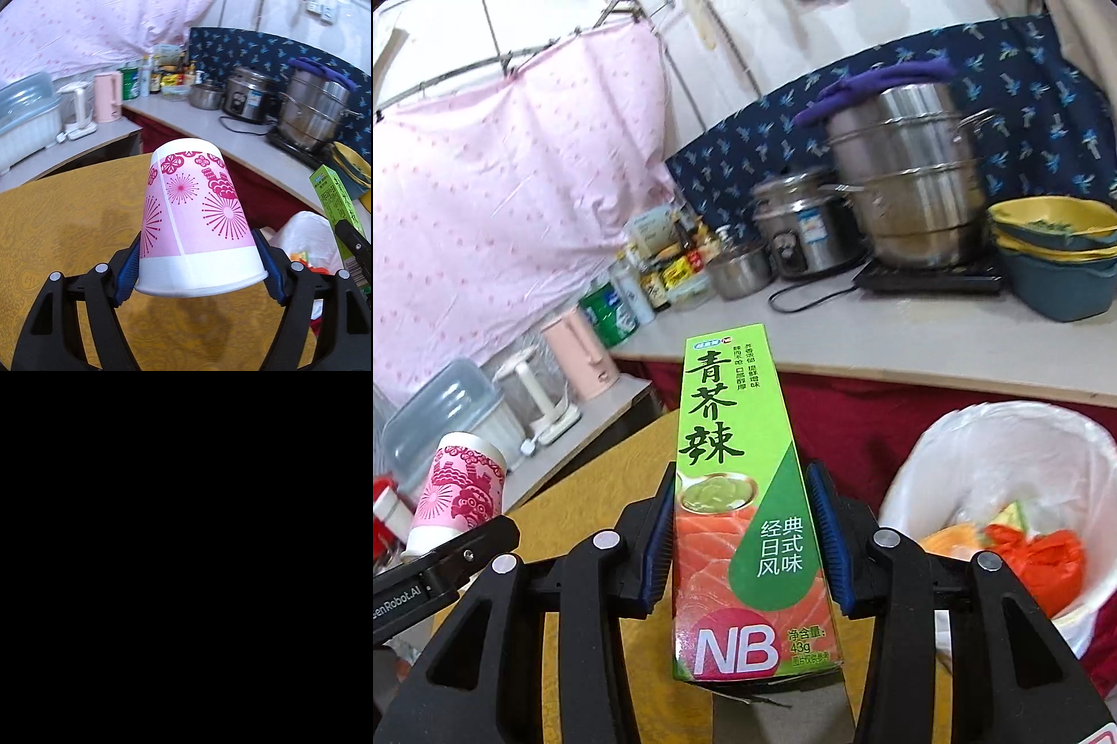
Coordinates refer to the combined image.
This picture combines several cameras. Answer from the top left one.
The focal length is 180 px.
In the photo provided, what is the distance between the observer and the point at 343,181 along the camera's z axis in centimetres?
42.8

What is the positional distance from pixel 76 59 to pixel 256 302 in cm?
111.2

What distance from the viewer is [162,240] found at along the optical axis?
0.079m

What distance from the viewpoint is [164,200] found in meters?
0.089

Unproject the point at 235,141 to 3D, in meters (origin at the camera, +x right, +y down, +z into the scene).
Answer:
(0.183, -0.164, 0.620)

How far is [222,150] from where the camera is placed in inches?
22.37

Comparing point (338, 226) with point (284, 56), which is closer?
point (338, 226)

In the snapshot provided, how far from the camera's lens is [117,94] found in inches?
26.84

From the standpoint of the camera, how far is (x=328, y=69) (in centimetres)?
32.6

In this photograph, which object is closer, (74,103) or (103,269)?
(103,269)

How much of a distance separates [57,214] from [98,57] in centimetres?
82.0

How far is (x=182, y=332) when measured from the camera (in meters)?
0.207

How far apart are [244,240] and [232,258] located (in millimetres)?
14

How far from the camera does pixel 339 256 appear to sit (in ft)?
1.072

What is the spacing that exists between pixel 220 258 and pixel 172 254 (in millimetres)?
21

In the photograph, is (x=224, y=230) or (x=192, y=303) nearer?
(x=224, y=230)

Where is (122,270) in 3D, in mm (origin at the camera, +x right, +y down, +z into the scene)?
(-31, 41, 73)
